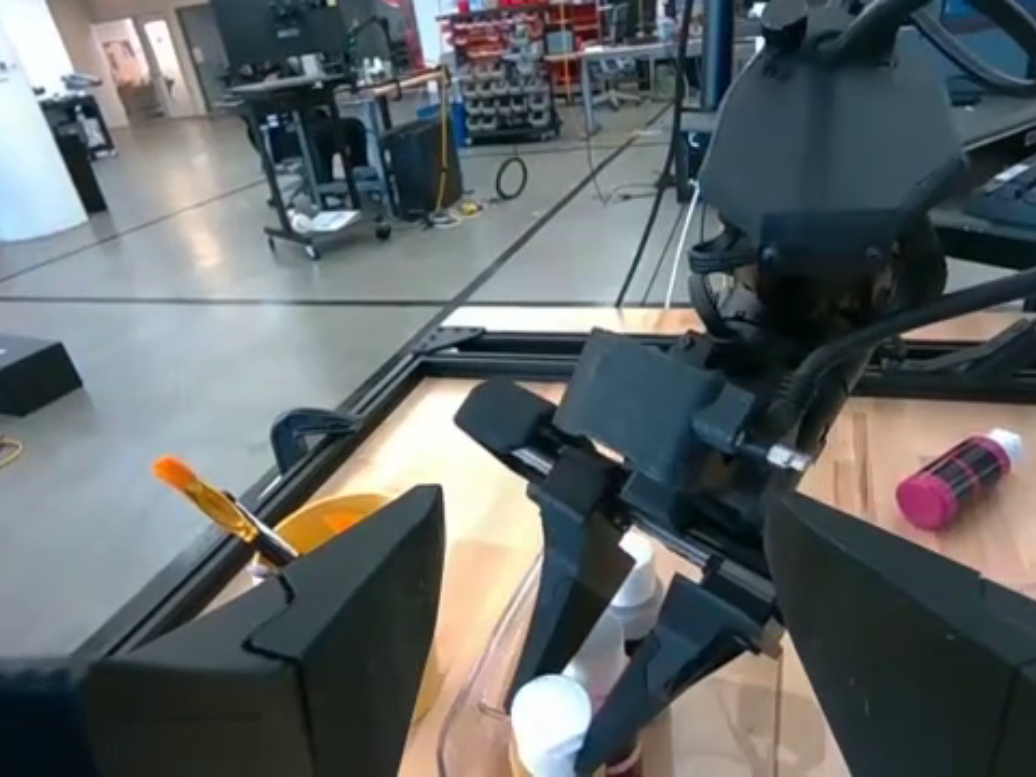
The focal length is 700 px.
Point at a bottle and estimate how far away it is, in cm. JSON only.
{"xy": [961, 475], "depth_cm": 43.6}
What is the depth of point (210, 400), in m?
2.710
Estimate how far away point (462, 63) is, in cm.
541.4
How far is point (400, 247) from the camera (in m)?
4.120
